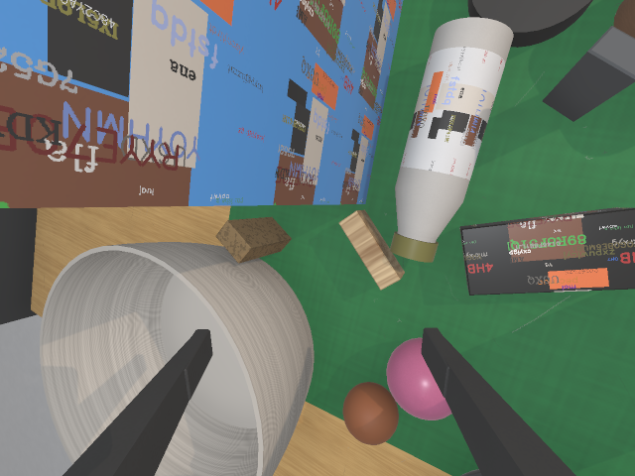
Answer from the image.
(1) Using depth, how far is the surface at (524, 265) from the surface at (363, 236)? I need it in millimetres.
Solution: 101mm
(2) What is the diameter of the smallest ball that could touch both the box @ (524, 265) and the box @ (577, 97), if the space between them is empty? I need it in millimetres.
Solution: 56mm
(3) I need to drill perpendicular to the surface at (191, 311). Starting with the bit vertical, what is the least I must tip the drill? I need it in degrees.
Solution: 0°
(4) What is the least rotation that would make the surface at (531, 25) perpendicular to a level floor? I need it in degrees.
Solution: 89°
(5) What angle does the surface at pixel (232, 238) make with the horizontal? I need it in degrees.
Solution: 1°
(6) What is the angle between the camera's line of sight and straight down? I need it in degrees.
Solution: 24°
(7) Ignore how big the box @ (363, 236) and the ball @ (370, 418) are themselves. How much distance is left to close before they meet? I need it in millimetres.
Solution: 78mm
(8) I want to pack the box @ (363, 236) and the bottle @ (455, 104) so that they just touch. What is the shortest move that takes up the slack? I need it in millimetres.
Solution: 5mm
